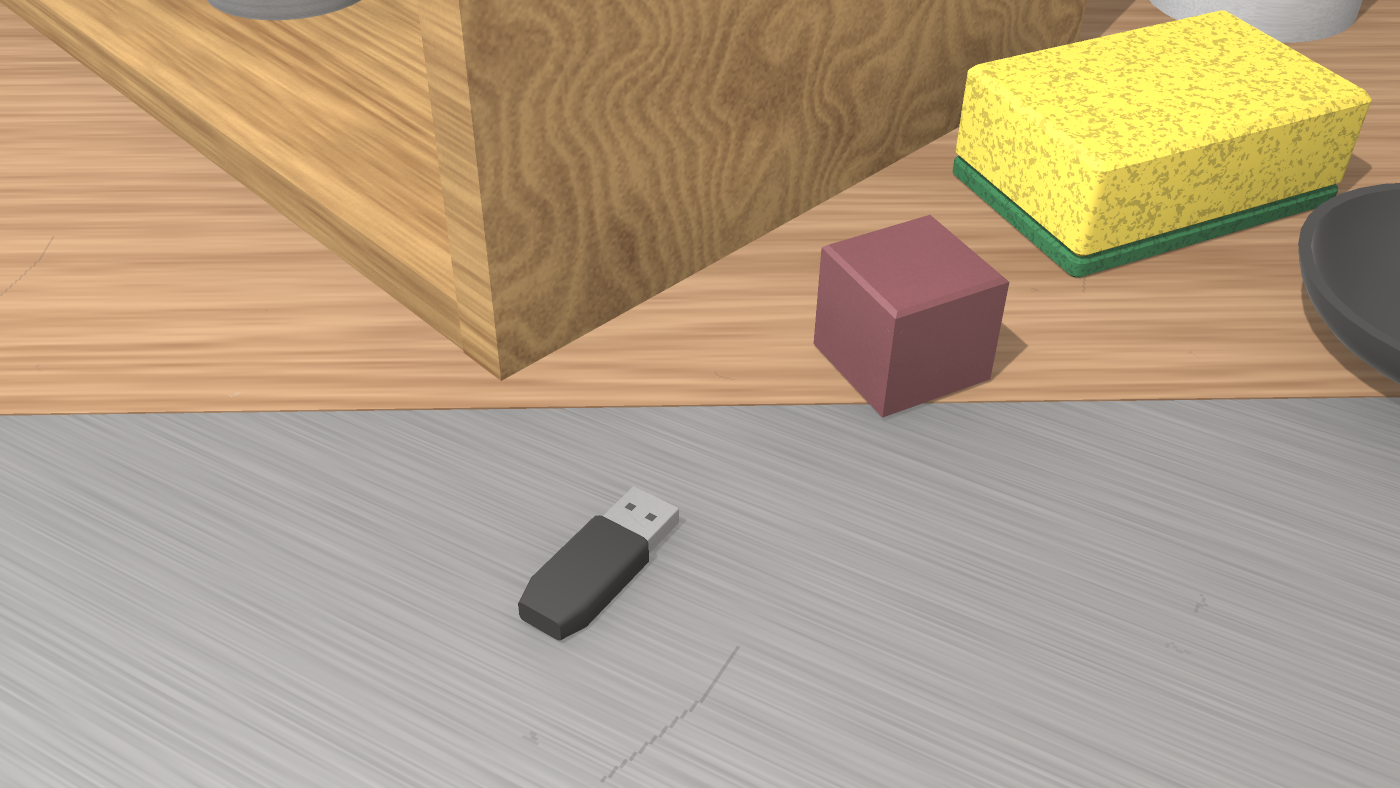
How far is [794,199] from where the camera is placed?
37.1 centimetres

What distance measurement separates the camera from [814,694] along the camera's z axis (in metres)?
0.252

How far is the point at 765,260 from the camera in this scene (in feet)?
1.180

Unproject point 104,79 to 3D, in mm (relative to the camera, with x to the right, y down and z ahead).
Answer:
(-192, -101, 432)

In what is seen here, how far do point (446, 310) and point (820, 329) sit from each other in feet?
0.298

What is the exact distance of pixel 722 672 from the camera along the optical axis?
25.6cm

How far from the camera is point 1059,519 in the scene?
0.288 m

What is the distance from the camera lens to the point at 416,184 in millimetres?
359

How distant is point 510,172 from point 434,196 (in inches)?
2.81

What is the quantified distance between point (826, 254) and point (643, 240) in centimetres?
4.9

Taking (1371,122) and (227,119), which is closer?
(227,119)

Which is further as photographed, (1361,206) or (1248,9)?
(1248,9)

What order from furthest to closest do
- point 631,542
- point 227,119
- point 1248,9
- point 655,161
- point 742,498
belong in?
point 1248,9
point 227,119
point 655,161
point 742,498
point 631,542

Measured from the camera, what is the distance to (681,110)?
320mm

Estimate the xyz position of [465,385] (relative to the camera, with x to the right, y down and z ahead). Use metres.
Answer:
(-0.056, -0.002, 0.319)

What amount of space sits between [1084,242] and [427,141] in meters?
0.181

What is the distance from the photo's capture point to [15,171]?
39.0 centimetres

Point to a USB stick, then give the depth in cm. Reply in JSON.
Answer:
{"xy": [596, 564], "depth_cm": 26.7}
